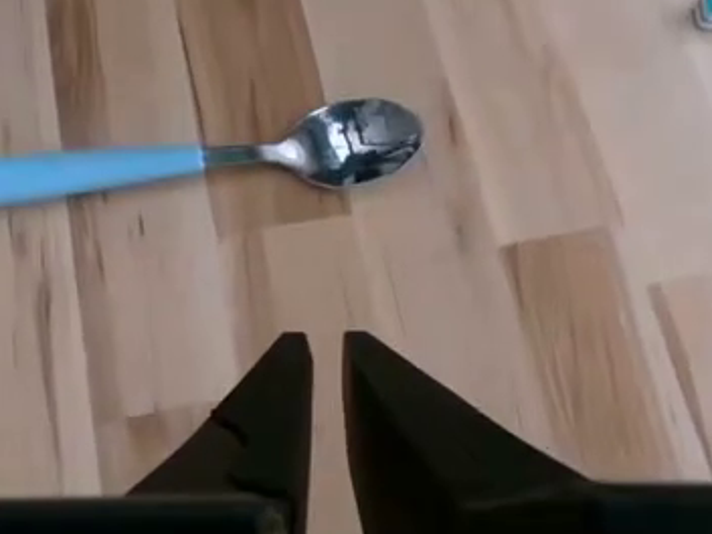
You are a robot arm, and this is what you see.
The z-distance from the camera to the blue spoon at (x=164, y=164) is 7.8 inches.
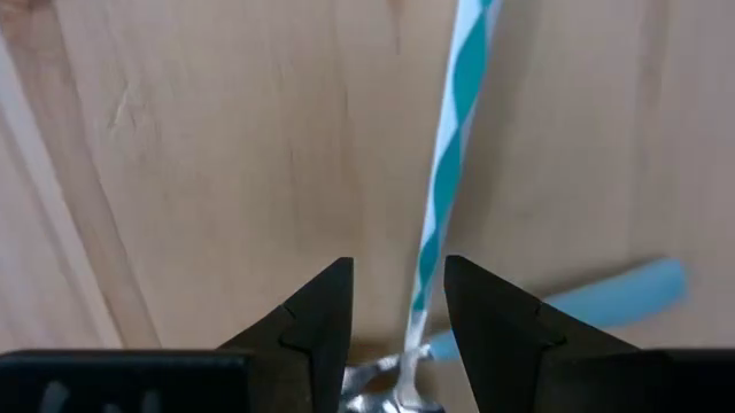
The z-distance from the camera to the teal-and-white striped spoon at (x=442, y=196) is 4.4 inches.
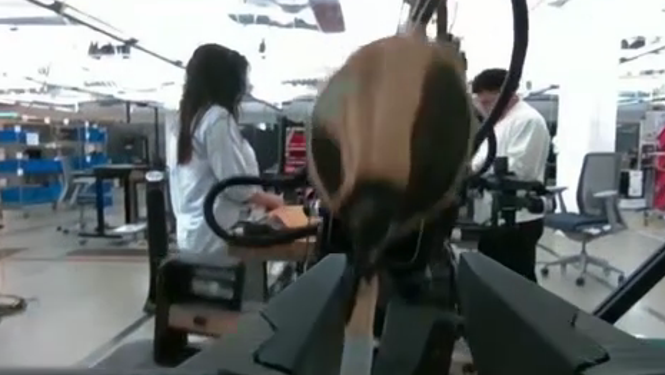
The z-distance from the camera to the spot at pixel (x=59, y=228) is 229.5 inches.
